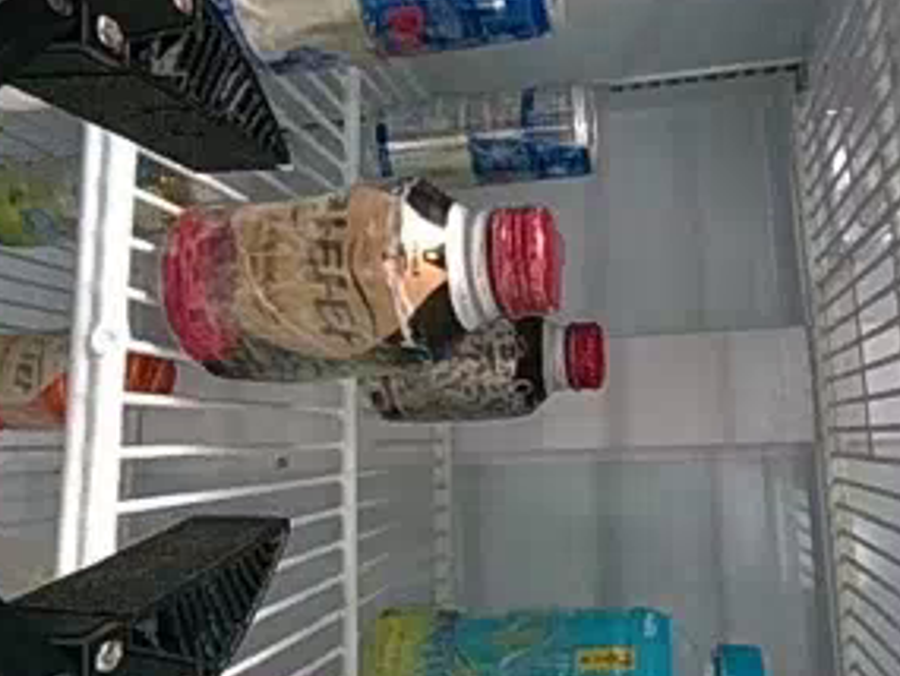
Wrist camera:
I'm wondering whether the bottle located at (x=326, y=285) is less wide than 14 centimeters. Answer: Yes.
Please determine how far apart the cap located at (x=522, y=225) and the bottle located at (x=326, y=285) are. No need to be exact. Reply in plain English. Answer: The bottle located at (x=326, y=285) lies at a distance from the cap located at (x=522, y=225) of about 6 centimeters.
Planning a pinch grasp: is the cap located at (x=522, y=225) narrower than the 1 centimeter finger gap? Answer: No.
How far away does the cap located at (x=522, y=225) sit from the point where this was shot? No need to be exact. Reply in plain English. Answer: The photo places the cap located at (x=522, y=225) at a depth of 22 centimeters.
